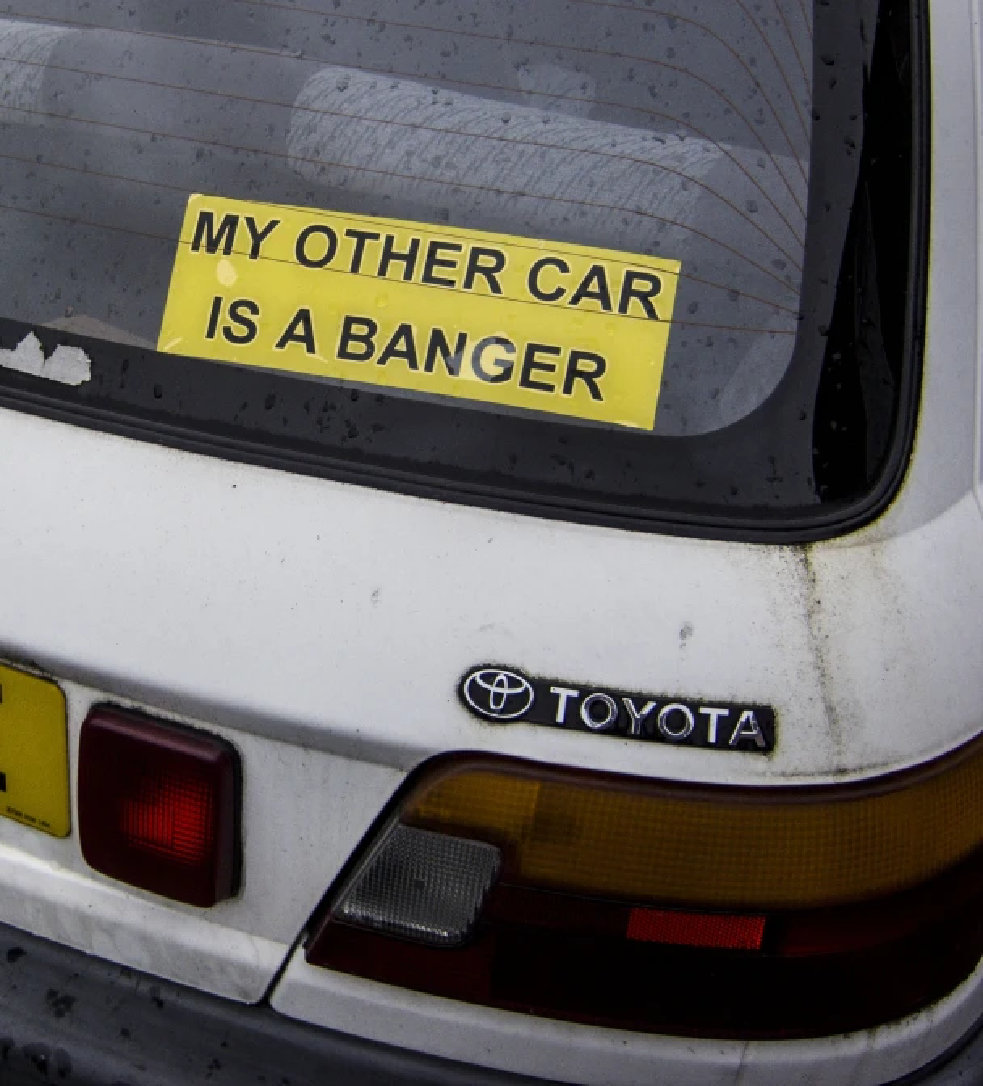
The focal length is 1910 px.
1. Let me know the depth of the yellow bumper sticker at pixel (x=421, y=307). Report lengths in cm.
122.6 centimetres.
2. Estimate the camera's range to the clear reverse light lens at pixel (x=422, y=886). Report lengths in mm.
1178 millimetres.
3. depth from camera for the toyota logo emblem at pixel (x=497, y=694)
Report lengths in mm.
1152 millimetres.
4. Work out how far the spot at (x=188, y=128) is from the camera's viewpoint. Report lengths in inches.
51.9 inches.
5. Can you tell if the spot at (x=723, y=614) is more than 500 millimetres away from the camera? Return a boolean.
True
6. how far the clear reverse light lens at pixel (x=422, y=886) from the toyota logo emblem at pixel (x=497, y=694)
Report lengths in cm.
13.2 centimetres.
